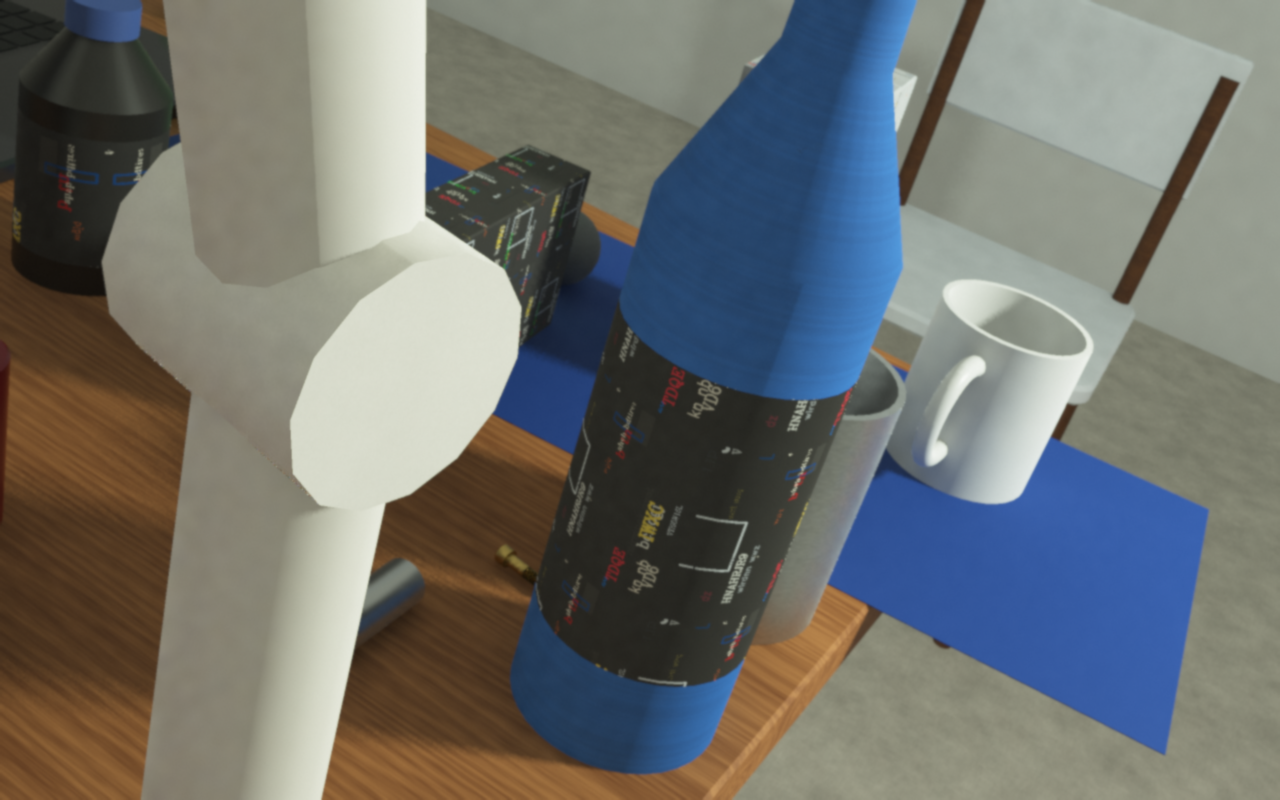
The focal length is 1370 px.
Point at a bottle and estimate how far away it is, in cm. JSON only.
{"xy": [83, 143], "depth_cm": 57.9}
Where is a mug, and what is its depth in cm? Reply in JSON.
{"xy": [987, 389], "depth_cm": 64.5}
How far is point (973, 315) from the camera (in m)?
0.702
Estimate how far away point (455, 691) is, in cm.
46.8
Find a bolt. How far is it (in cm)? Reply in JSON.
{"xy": [515, 563], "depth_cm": 52.7}
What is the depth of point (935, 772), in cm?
178.0
